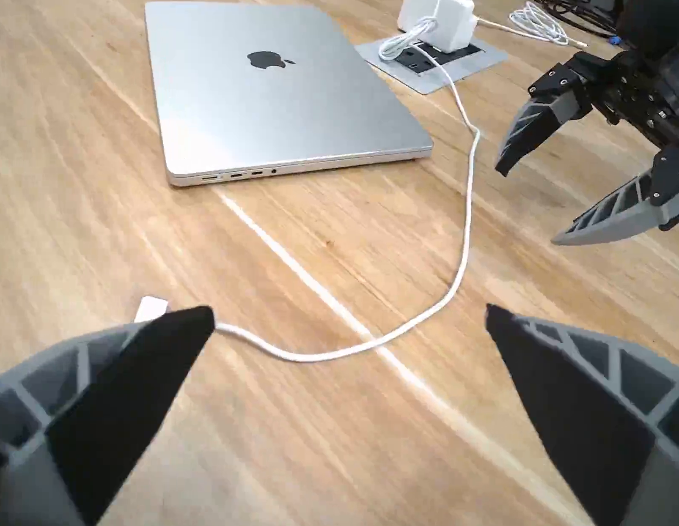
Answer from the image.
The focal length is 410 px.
deeper object, the surface at column 306, row 407 vs the surface at column 578, row 273 = surface at column 578, row 273
camera range to the surface at column 678, row 494 (centimeters) = 5.3
the surface at column 33, row 111 observed depth (centimeters) = 29.9
estimated 3D distance, the surface at column 306, row 407 to the surface at column 578, row 273 (centimeters) = 23.3
distance camera to the surface at column 342, row 330 (centimeters) = 24.2
depth reading for the surface at column 42, row 178 (centimeters) = 26.3
camera range to the surface at column 115, row 247 (centimeters) = 24.4
